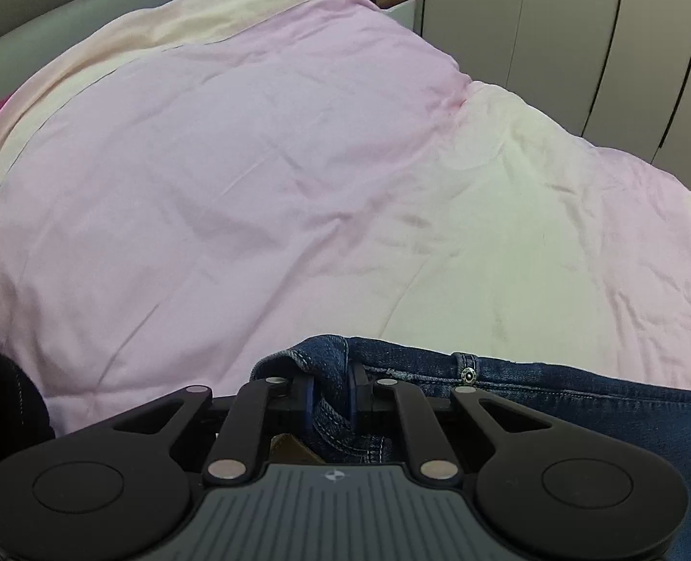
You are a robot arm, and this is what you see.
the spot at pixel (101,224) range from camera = 24 centimetres
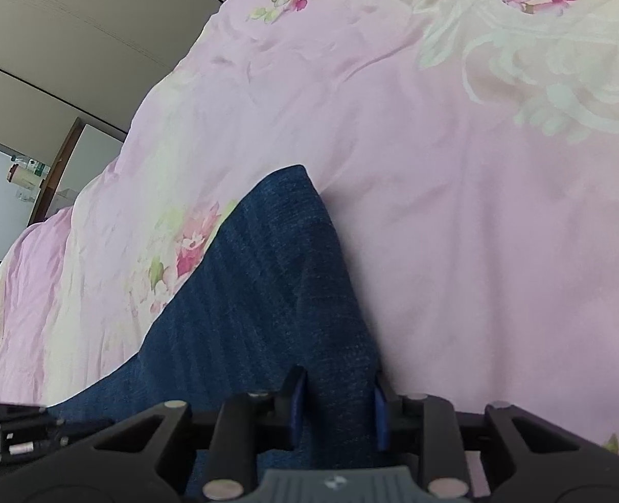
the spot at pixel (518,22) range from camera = 17 centimetres
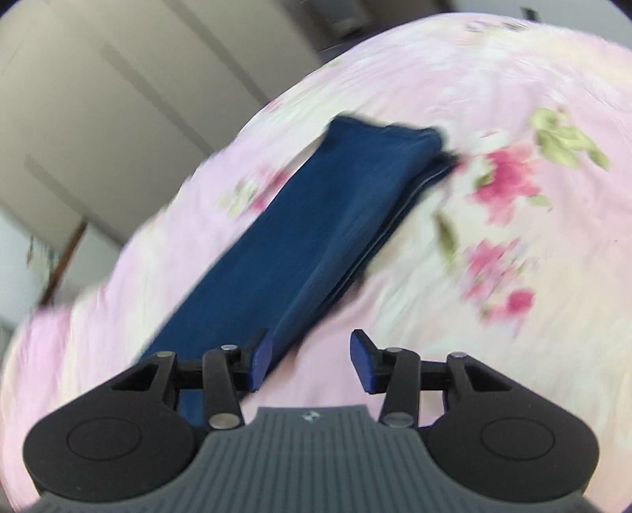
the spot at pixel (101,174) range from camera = 136 centimetres
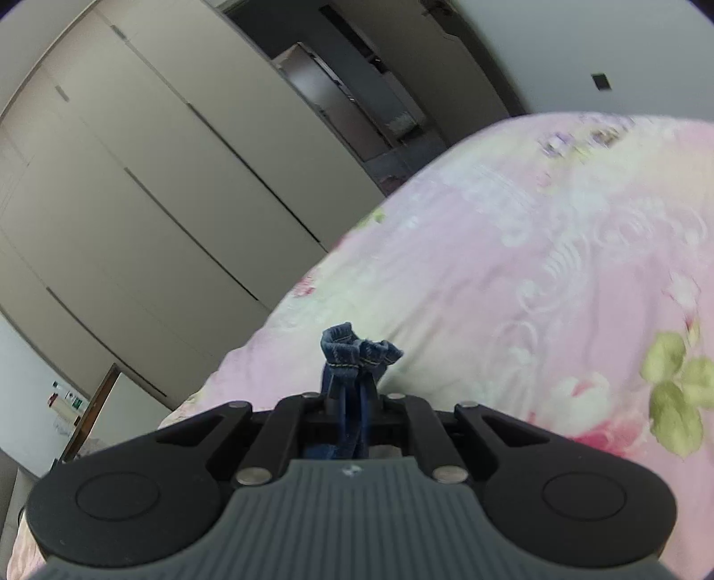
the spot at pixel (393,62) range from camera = 189 centimetres
